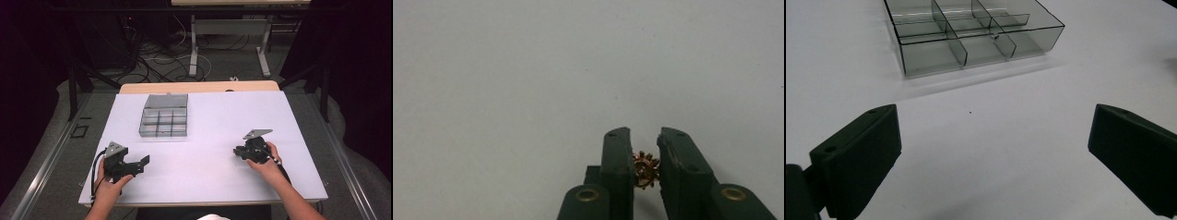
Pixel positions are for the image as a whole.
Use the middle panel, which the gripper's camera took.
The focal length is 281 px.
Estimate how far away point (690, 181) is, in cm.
7.5
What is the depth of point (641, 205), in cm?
12.5
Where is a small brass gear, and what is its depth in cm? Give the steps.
Position in the image: (644, 169)
Edge pixels: (646, 153), (648, 185)
Span in pixels = sqrt((648 - 646)^2 + (185 - 153)^2) = 32 px
True span ≈ 1.2 cm
Depth = focal length * true span / span in pixels = 281 * 1.2 / 32 = 10.5 cm
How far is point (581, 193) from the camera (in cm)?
7.2
